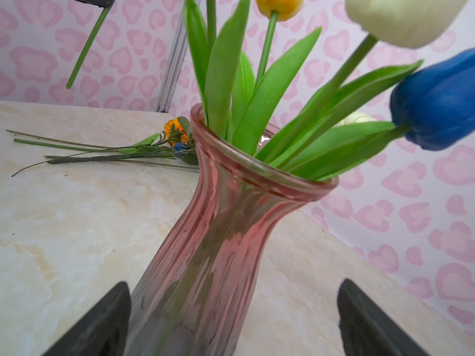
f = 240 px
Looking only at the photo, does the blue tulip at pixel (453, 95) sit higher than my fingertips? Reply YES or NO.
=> YES.
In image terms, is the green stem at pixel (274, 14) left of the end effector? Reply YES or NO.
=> NO
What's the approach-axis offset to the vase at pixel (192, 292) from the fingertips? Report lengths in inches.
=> Approximately 1.6 inches.
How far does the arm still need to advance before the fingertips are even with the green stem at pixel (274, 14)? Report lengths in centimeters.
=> It's 12.4 centimeters.
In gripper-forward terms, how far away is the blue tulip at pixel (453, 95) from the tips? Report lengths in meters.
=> Approx. 0.030 meters.
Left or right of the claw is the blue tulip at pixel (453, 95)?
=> Pretty sure it's right.
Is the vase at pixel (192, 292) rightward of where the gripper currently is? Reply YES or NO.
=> NO
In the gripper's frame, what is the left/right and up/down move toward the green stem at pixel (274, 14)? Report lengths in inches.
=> You'd move 1.2 inches right and 3.7 inches up.
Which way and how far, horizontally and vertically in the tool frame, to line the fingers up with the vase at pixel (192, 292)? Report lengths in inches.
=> Move the gripper 1.0 inches left and 2.2 inches down.
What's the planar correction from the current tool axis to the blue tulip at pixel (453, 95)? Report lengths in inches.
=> It's 3.4 inches right and 2.6 inches up.
